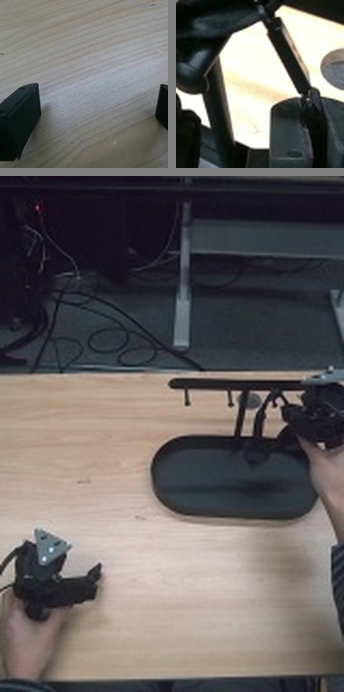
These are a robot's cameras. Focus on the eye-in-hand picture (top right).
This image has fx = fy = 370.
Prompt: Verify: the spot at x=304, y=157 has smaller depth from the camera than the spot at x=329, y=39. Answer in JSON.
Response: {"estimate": true}

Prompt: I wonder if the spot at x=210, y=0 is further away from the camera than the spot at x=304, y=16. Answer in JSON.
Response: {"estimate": false}

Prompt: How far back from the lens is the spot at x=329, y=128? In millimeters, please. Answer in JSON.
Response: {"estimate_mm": 90}

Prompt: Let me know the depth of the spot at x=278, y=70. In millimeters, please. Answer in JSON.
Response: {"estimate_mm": 315}

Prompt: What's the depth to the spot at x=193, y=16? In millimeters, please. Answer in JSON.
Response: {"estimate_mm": 76}

